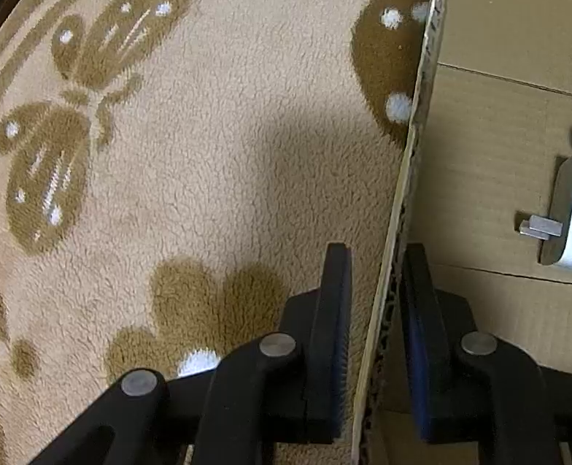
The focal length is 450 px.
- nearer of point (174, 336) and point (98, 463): point (98, 463)
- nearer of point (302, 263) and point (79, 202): point (302, 263)
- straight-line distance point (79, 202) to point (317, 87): 0.149 m
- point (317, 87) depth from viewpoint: 0.218 m
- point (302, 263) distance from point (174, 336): 0.073 m
